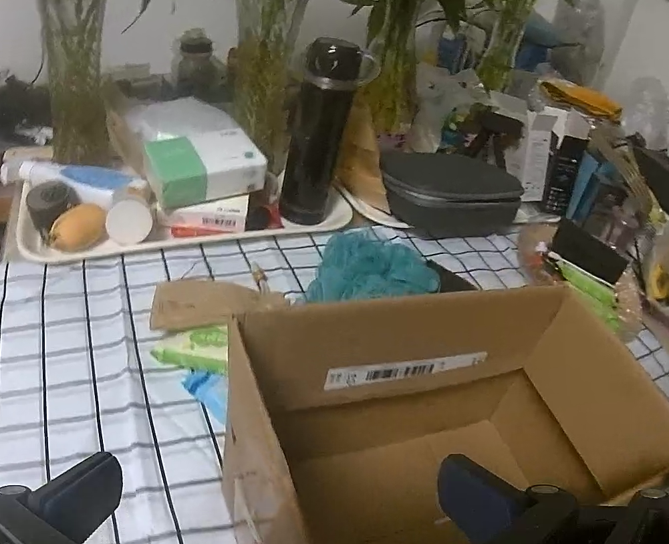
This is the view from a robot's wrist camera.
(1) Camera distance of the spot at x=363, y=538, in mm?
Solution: 326 millimeters.
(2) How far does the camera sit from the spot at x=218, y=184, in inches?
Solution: I'd say 22.4 inches.
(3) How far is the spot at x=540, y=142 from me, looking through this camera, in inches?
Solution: It's roughly 30.5 inches from the lens.
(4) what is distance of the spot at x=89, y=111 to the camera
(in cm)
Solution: 57.8 centimeters, roughly.
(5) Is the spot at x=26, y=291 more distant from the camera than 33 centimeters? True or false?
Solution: true
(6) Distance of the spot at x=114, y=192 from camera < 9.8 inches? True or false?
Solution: false
